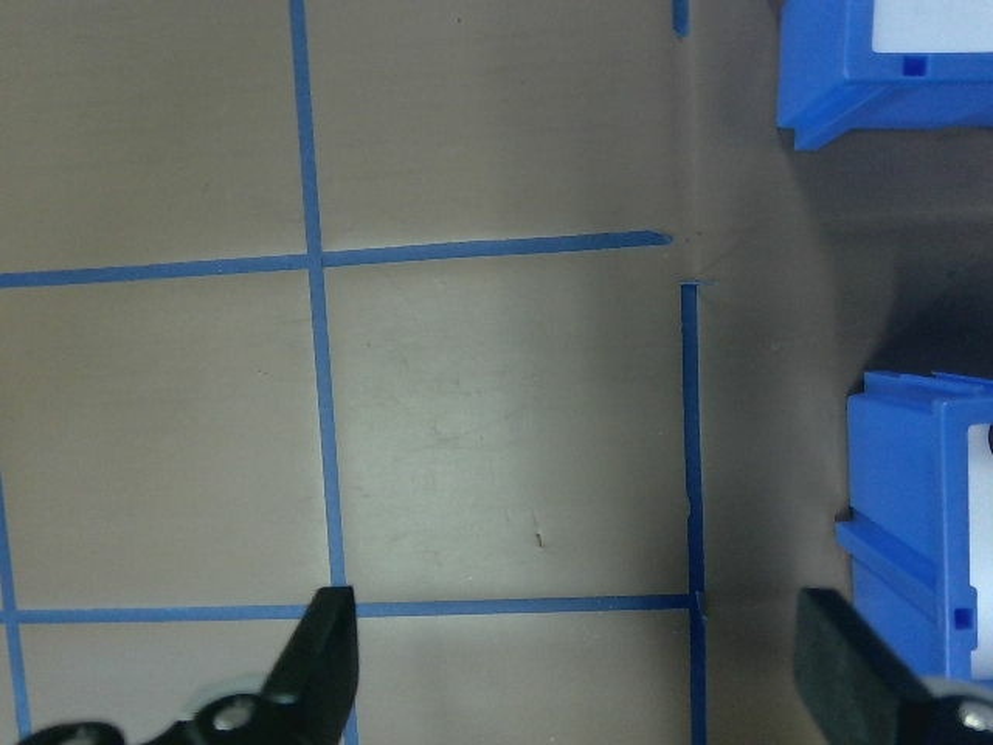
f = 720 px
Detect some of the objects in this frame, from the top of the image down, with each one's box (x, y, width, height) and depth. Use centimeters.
1. blue plastic bin: [777, 0, 216, 151], 33.5 cm
2. blue plastic bin: [838, 372, 155, 309], 35.6 cm

